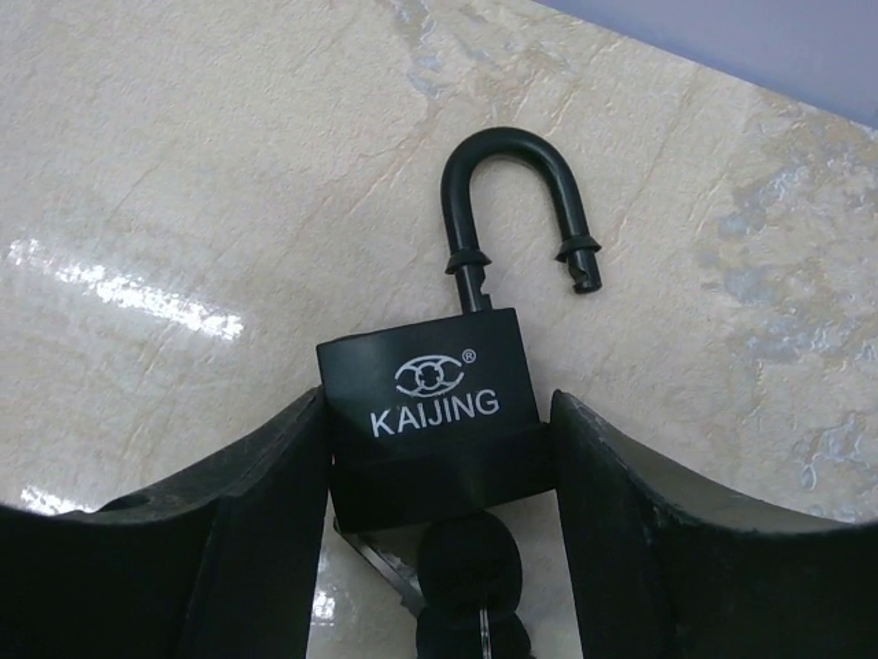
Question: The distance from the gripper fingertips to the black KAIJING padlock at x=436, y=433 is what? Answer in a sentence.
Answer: The distance from the fingertips to the black KAIJING padlock at x=436, y=433 is 2.3 cm.

